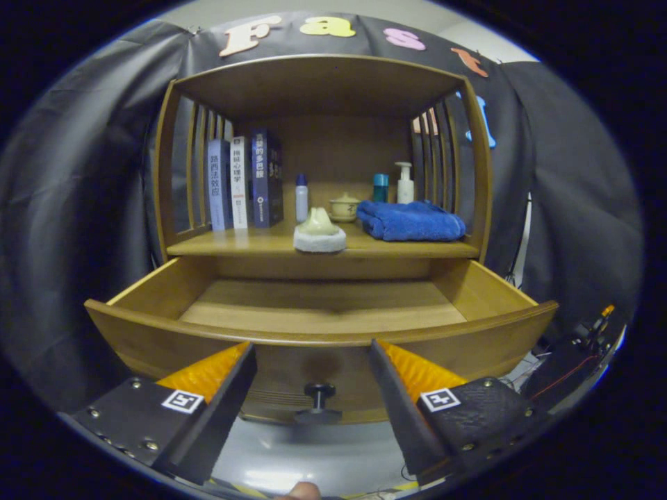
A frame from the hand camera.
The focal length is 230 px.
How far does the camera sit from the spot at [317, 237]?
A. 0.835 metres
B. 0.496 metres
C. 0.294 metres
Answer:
C. 0.294 metres
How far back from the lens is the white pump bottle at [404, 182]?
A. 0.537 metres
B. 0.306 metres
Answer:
A. 0.537 metres
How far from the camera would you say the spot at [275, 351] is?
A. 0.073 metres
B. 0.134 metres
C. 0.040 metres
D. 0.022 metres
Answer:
B. 0.134 metres
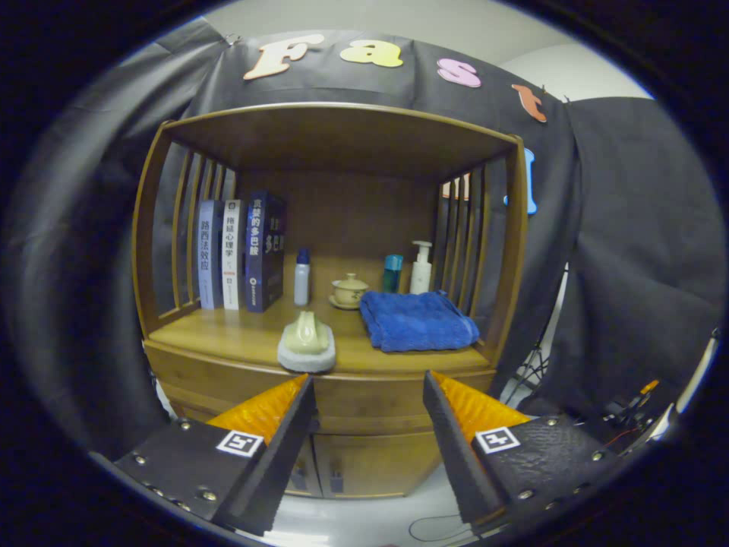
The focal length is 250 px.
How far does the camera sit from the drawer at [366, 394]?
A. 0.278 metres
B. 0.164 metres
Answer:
A. 0.278 metres
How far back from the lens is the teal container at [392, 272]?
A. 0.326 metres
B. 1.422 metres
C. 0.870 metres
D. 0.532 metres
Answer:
D. 0.532 metres
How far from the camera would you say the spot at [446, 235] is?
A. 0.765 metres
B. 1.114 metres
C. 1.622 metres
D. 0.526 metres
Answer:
D. 0.526 metres
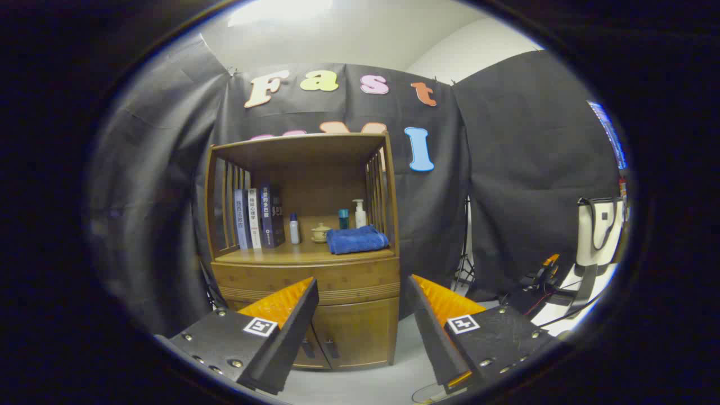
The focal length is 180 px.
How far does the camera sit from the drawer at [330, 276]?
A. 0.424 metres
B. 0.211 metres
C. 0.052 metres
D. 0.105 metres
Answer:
A. 0.424 metres
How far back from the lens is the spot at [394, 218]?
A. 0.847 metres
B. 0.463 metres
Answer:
B. 0.463 metres
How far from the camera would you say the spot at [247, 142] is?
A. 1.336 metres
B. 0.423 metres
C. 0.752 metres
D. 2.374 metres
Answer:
B. 0.423 metres
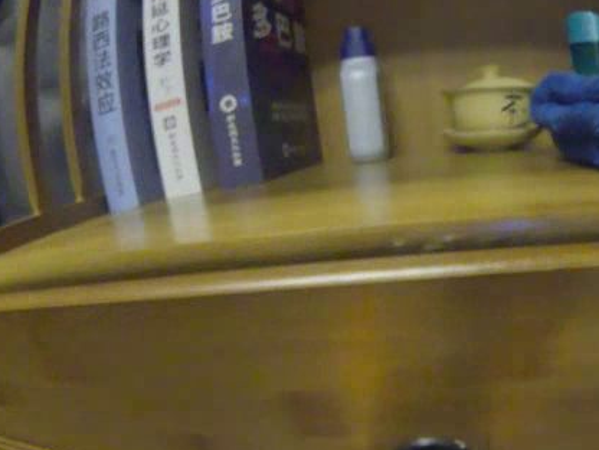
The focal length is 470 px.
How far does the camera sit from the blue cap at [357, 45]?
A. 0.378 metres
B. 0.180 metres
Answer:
A. 0.378 metres
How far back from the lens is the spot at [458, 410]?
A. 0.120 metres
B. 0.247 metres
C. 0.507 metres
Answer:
A. 0.120 metres
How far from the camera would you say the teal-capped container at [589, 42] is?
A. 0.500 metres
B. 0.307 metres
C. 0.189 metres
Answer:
B. 0.307 metres
